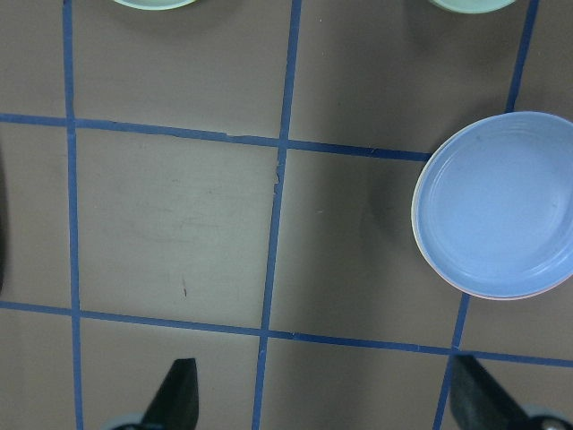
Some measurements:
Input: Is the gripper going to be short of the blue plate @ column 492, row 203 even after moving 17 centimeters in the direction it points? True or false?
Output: True.
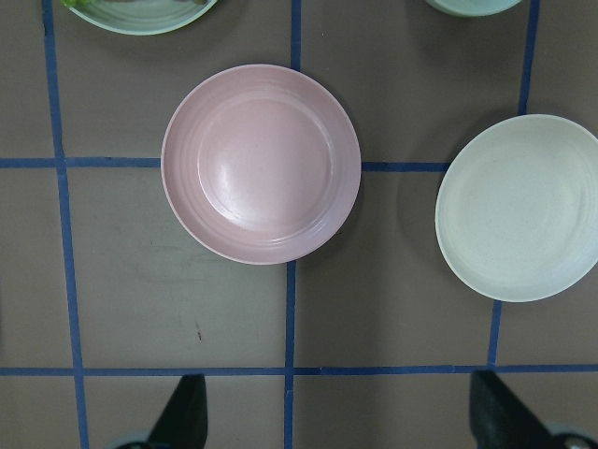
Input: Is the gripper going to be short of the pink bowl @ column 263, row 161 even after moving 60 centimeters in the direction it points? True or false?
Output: False.
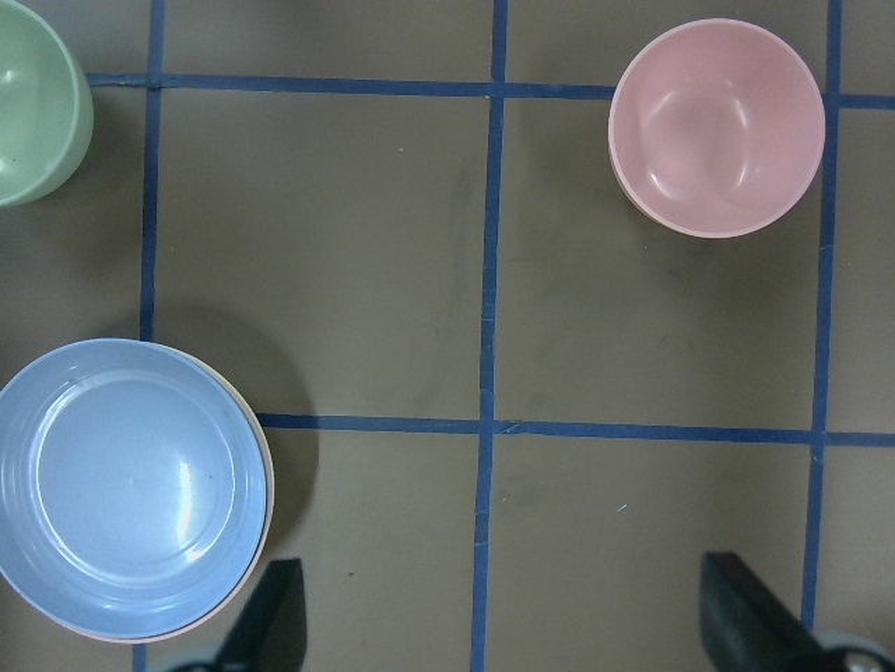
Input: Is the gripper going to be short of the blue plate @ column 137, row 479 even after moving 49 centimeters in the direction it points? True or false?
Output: False.
